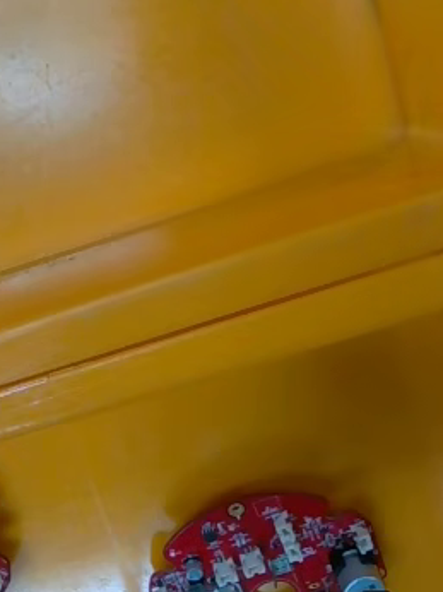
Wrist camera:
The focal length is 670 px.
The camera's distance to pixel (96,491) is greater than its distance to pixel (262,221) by 65 millimeters.
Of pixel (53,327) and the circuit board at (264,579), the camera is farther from the circuit board at (264,579).
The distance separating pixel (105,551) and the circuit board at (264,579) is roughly 64 millimeters.
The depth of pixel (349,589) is 252 millimeters.
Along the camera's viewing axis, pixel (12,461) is 256 millimeters out.
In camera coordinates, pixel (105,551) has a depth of 269 millimeters.
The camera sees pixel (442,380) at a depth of 259 millimeters.
